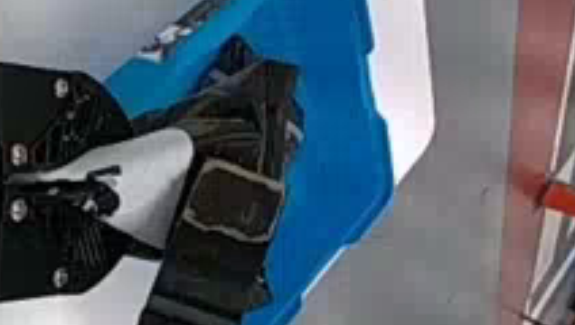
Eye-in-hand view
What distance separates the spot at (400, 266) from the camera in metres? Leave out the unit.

3.11

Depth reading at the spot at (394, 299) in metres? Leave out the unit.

3.26

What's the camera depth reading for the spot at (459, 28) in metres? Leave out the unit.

2.51

